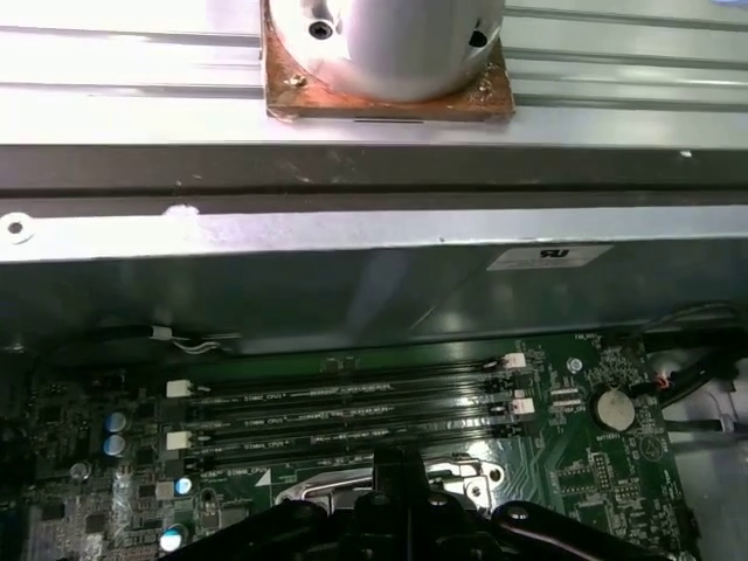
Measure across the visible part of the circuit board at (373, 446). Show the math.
True size ≈ 29.1 cm
Endpoints: (34, 448), (668, 446)
Size in the image = √((668 − 34)² + (448 − 446)²) = 634 px
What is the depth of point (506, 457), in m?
0.216
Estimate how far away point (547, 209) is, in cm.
8.2
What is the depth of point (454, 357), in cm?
22.4
